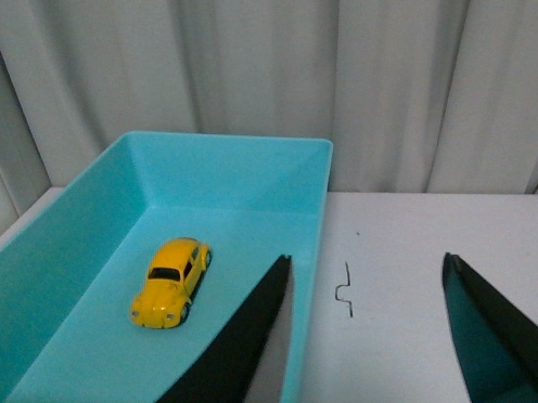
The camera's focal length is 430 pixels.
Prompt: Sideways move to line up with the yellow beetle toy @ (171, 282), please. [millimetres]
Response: 142 mm to the left

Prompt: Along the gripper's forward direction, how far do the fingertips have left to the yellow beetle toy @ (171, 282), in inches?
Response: around 8.0 in

